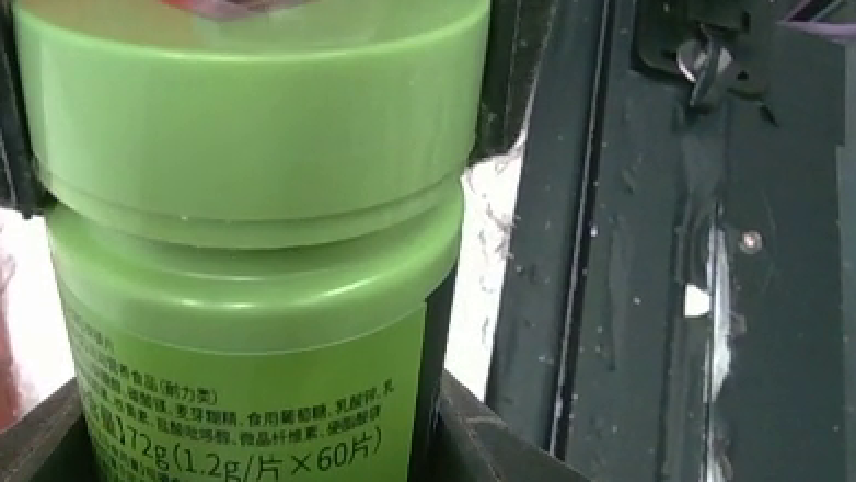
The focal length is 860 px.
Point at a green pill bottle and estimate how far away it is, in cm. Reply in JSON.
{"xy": [250, 97], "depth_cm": 7.2}
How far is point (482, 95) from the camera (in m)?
0.10
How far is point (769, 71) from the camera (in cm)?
44.0
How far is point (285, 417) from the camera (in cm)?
9.3
